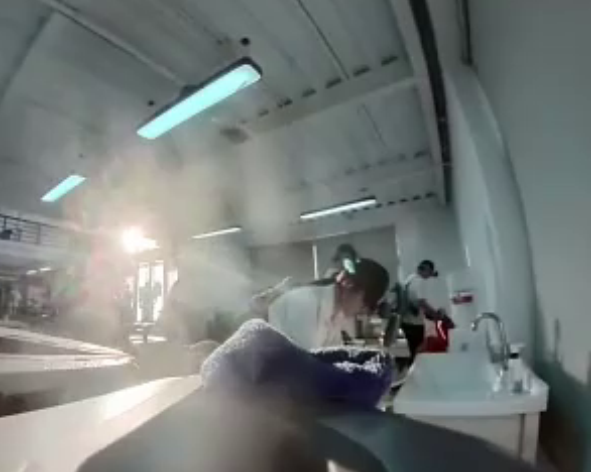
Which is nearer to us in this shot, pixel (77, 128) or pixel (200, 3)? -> pixel (200, 3)
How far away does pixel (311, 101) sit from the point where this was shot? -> 8.4 feet
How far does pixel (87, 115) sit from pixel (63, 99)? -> 0.9 feet
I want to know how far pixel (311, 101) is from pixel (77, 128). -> 7.2 feet
